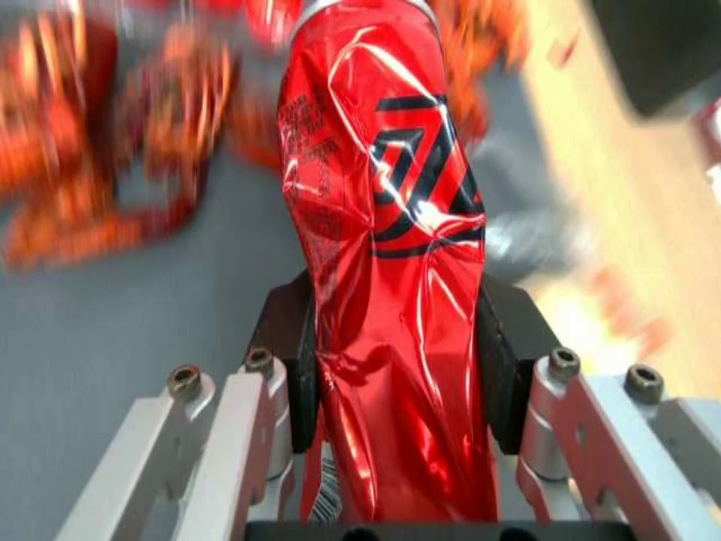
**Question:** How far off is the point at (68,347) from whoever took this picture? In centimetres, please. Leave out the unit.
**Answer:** 13.7

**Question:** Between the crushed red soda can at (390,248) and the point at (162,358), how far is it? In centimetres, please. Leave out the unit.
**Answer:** 11.1

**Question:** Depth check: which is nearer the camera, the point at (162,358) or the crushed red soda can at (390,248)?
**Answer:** crushed red soda can at (390,248)

